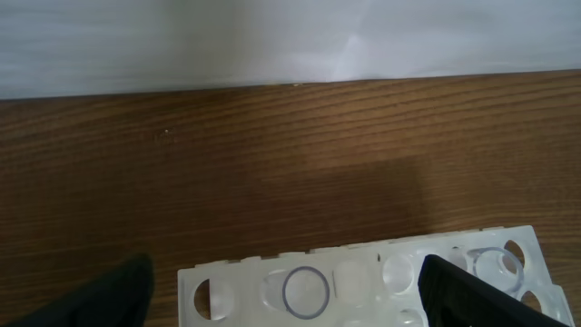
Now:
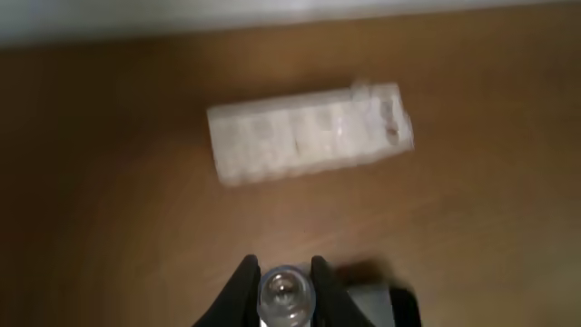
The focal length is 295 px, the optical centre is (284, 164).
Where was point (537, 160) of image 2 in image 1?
out of view
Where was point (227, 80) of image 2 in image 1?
[237, 153]
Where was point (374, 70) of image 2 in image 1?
[452, 145]
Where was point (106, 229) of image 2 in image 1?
out of view
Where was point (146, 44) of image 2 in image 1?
[128, 97]
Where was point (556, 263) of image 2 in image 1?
out of view
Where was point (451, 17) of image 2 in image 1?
[557, 73]
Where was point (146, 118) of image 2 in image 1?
[111, 206]
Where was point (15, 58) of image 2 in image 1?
out of view
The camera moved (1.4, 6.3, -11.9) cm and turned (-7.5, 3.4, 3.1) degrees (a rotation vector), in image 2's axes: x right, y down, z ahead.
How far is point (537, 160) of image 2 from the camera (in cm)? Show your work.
Same point in image 1: out of view, so can't triangulate
Estimated depth ≈ 39.3 cm
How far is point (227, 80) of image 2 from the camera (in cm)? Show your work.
Same point in image 1: (237, 153)
Lens distortion: small
Corrected for the turn = (237, 153) rotated by (7.5, -3.4, -3.1) degrees = (216, 117)
Disparity in y = 117 - 80 = 37 px
Pixels from centre = 117 - 164 = -47 px
Depth = (focal length × move down - pixels from centre × move ahead) / disparity = (295 × 6.3 - (-47) × (-11.9)) / 37 = (1858.5 - 559.3) / 37 = 1299.2 / 37 = 35.1 cm
